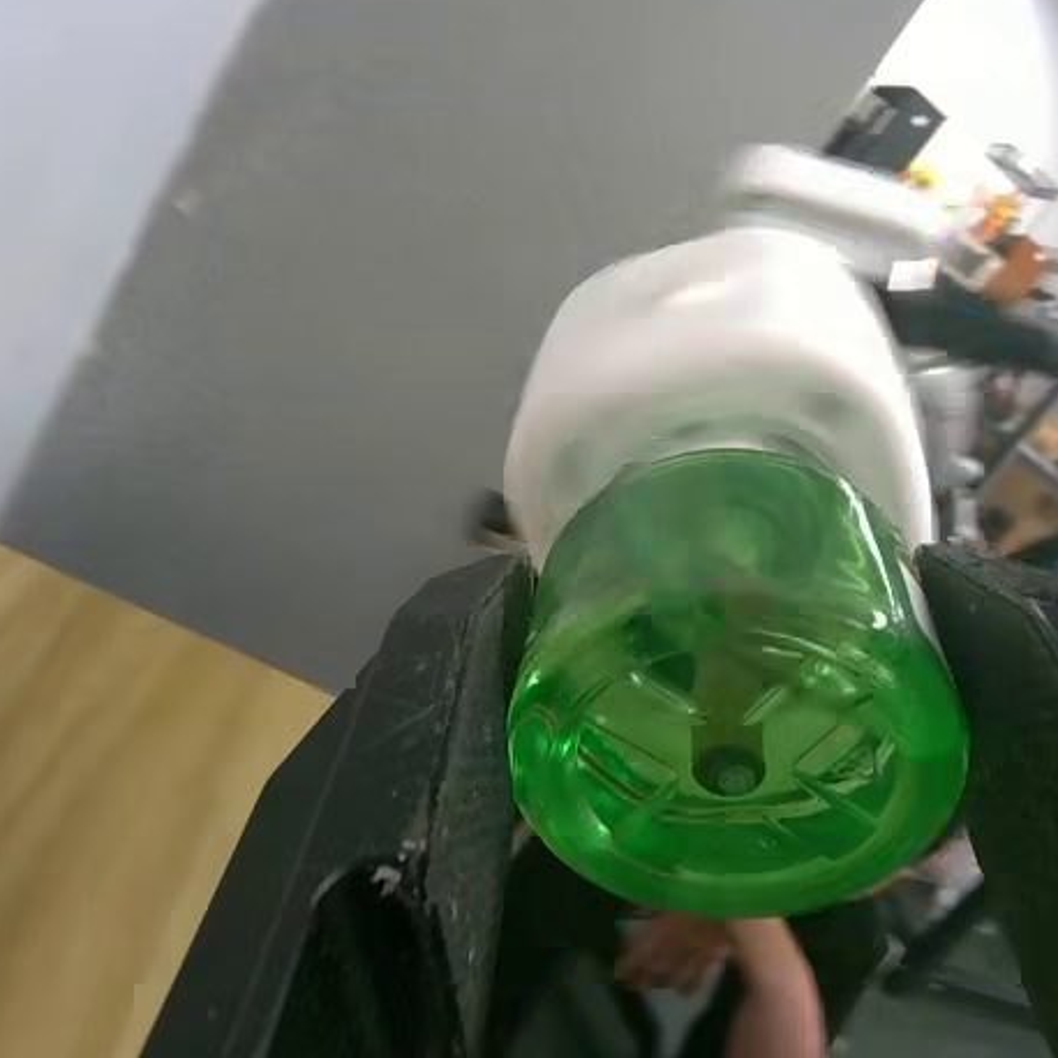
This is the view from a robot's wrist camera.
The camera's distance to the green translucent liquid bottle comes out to 3.2 in.
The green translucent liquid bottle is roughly 1.5 in across.
